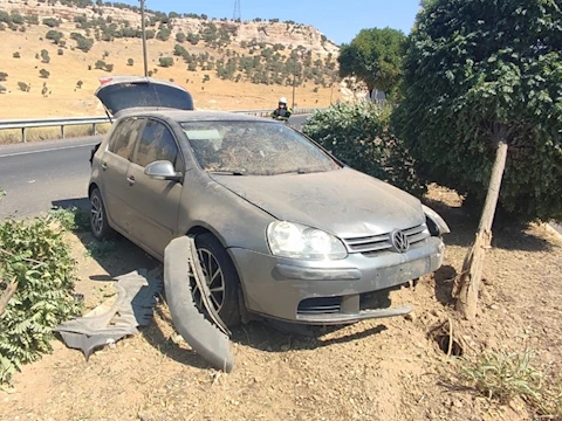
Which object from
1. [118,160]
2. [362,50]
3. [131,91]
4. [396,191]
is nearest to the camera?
[396,191]

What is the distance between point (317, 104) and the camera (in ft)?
193

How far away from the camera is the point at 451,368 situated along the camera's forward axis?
11.0 feet

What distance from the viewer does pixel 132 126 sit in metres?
5.23

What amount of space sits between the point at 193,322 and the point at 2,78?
4391 cm

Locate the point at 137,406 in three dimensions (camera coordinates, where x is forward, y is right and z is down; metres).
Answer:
(2.80, -0.80, 1.09)

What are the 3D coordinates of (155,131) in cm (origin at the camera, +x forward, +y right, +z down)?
(478, -119, -75)

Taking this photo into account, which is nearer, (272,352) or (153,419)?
(153,419)

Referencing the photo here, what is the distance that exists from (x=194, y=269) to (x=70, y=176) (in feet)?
25.3

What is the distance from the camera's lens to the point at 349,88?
184 ft

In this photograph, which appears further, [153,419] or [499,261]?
[499,261]

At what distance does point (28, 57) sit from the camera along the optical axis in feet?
169

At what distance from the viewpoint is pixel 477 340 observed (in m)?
3.73

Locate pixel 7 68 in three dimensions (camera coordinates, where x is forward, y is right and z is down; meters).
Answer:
(44.26, -24.44, -12.72)

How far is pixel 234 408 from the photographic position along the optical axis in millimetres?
2830

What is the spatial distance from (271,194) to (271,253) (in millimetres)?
588

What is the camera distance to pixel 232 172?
13.3 feet

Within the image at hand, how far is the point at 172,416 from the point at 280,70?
71699 mm

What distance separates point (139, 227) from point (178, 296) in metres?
1.45

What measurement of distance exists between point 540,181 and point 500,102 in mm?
988

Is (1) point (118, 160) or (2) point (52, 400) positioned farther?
(1) point (118, 160)

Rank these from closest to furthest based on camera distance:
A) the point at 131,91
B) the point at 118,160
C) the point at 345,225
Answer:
the point at 345,225 → the point at 118,160 → the point at 131,91

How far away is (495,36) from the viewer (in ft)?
18.8
